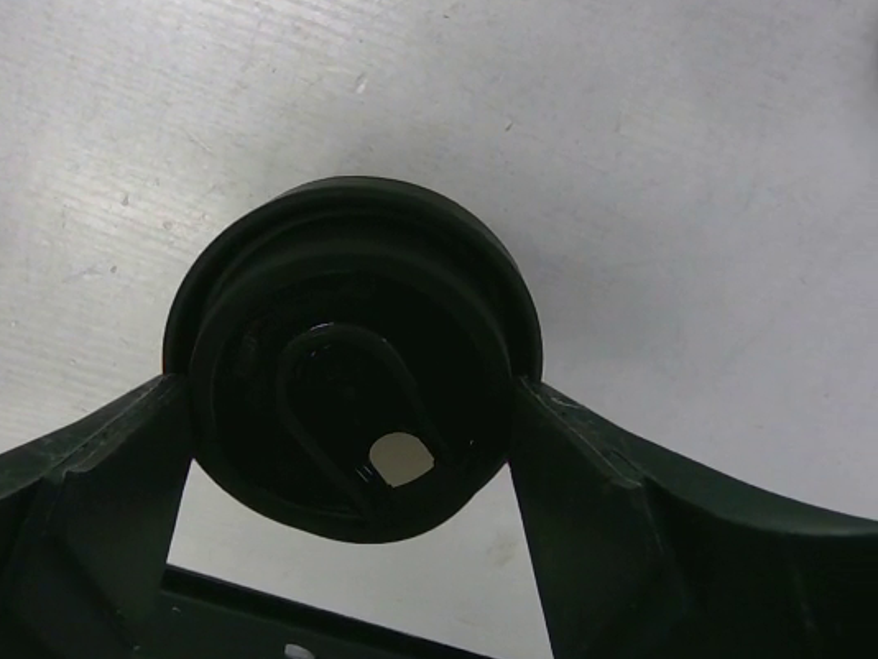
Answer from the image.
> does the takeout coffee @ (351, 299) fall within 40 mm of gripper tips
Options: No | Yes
Yes
